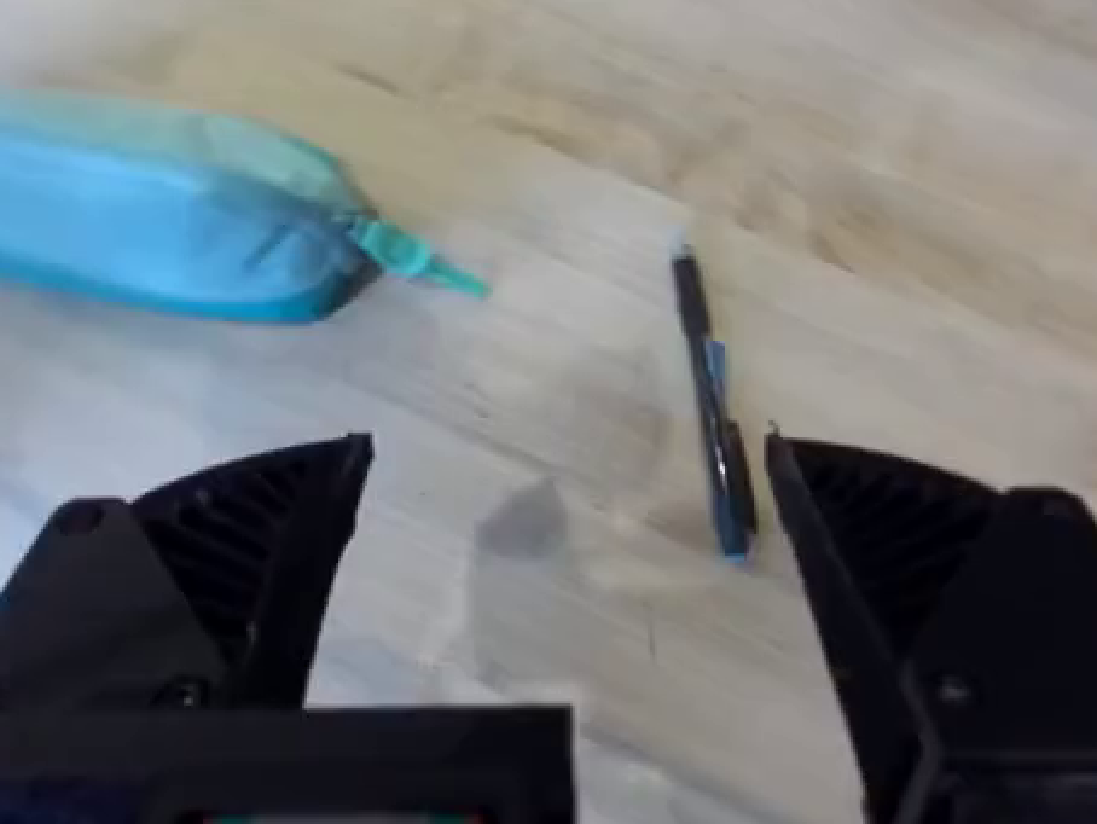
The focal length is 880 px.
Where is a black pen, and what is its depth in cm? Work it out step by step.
Location: (709, 363)
Endpoints: (690, 251), (742, 561)
Apparent size = √((742 - 690)² + (561 - 251)²) = 314 px
Real size ≈ 13.4 cm
Depth = focal length · real size / apparent size = 880 · 13.4 / 314 = 37.6 cm
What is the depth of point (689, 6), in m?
0.410
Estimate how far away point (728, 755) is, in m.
0.363
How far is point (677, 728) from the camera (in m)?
0.366
